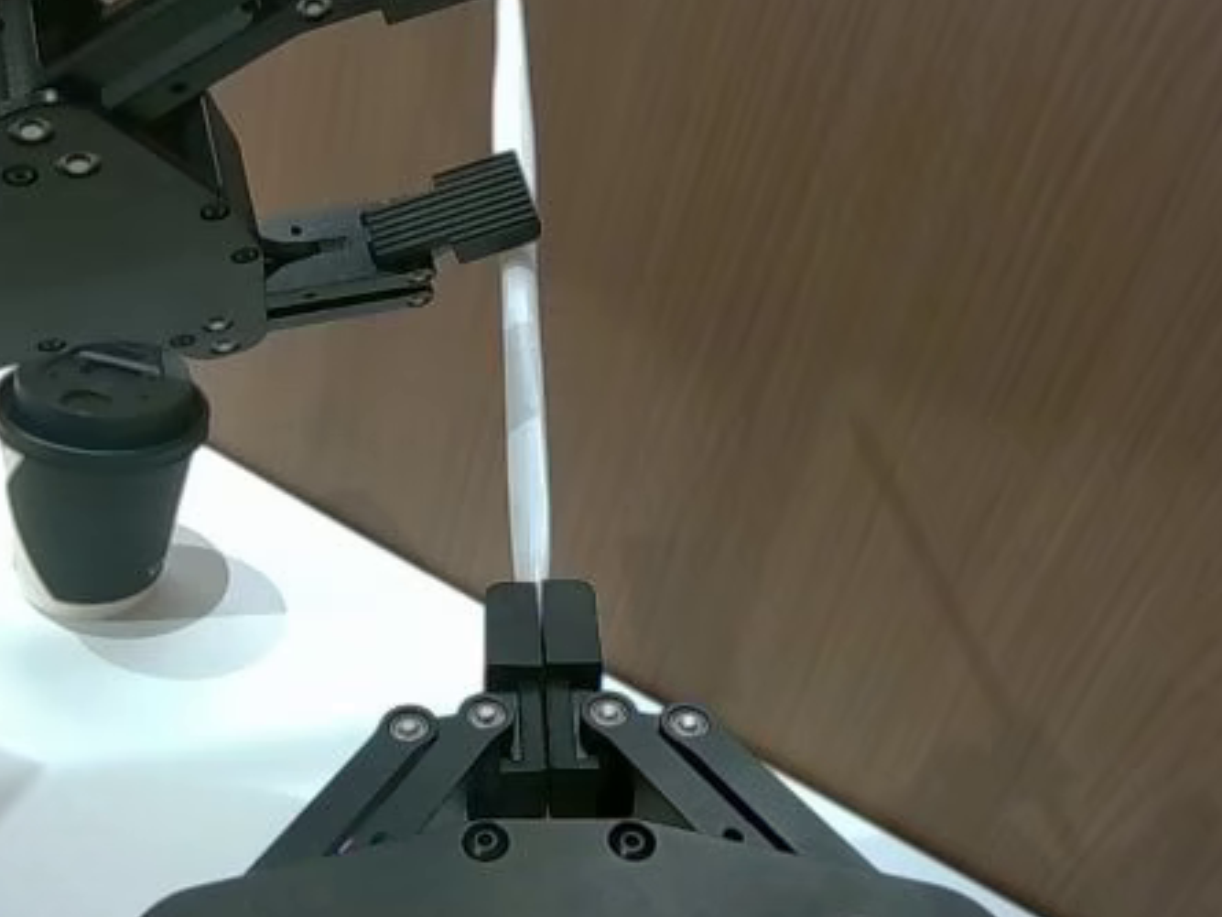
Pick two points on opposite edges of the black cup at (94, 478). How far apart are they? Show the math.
Real span ≈ 7.5 cm
Opposite edges: (9, 497), (192, 457)
Apparent span = √((192 - 9)² + (497 - 457)²) = 187 px
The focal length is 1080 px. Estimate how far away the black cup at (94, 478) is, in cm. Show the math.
Distance = focal length · real span / apparent span = 1080 · 7.5 / 187 = 43.3 cm
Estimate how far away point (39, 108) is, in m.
0.148
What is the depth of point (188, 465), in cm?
45.9
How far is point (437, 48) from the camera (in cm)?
48.4
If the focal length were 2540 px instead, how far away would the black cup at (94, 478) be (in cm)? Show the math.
Distance = focal length · real span / apparent span = 2540 · 7.5 / 187 = 101.9 cm
